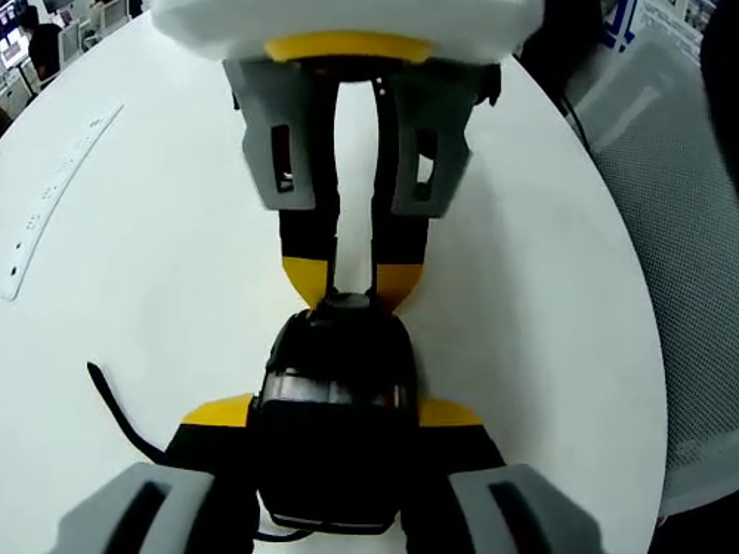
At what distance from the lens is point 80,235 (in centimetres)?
18.0

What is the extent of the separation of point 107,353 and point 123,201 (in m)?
0.134

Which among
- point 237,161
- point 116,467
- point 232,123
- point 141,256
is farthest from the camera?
point 232,123

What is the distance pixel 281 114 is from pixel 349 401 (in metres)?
0.092

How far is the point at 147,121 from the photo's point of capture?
0.252 meters

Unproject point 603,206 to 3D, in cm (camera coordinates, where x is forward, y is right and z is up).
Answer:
(22.6, 22.3, 6.1)

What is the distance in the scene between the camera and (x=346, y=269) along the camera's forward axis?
18.3 cm

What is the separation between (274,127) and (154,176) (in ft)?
0.634

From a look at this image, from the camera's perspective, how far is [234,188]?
208 millimetres

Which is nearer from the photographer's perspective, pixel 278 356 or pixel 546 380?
pixel 278 356

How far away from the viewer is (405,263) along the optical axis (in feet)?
0.440

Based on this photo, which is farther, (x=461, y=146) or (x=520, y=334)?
(x=520, y=334)

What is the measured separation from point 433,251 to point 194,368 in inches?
6.24

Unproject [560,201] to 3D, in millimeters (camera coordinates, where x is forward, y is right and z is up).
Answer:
(222, 163, 60)

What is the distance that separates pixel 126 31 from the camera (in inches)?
20.89

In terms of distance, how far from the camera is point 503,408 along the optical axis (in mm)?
150

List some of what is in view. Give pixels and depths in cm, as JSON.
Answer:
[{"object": "black tape measure", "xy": [330, 448], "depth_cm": 6.9}]

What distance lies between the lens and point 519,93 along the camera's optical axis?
304 mm
